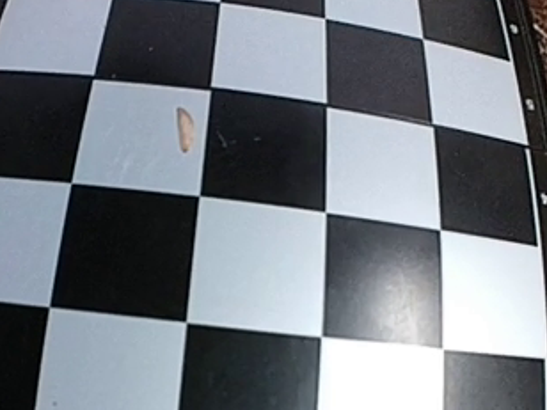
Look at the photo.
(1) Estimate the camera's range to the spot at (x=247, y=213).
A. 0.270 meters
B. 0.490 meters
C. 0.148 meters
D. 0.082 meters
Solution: C
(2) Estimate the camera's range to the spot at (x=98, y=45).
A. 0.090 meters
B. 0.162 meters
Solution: B
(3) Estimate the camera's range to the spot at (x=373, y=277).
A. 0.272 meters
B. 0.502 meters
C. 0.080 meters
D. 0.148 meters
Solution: D
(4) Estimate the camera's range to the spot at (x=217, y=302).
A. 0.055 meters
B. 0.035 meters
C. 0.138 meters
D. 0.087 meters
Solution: C
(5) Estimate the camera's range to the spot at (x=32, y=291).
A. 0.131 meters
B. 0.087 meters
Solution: A
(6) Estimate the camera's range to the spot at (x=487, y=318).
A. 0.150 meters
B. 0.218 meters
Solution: A
